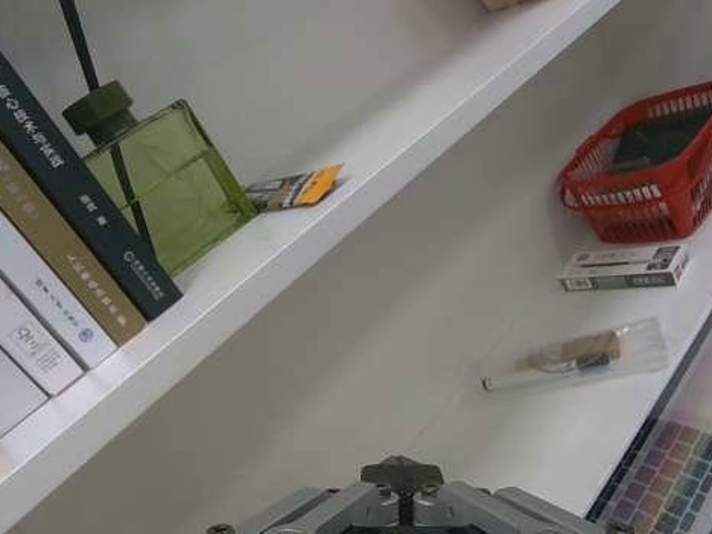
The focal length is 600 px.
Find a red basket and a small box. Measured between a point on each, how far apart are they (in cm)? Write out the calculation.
Red basket: at (659, 203), depth ≈ 73.3 cm
Small box: at (656, 267), depth ≈ 70.8 cm
Gap across the image ≈ 8.3 cm
Depth gap = 73.3 − 70.8 = 2.5 cm
Distance = √(gap across the image² + depth gap²) = √(8.3² + 2.5²) = 8.7 cm
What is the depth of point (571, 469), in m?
0.56
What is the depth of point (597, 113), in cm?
90.8
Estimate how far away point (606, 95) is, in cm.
92.4
